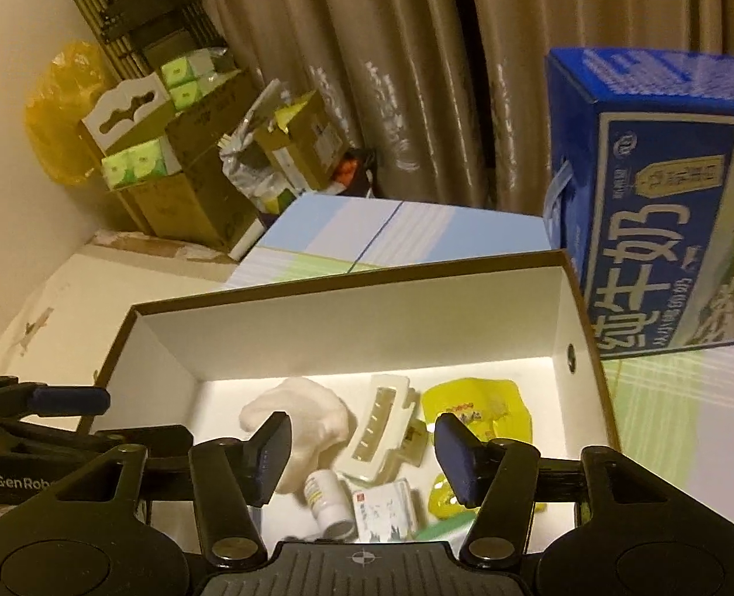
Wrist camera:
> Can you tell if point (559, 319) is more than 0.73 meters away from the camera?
no
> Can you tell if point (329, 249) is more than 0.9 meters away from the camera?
no
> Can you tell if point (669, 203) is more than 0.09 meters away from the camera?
yes
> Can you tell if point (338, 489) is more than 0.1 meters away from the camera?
yes
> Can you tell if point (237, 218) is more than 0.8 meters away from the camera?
yes
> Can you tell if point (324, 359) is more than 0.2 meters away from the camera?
yes
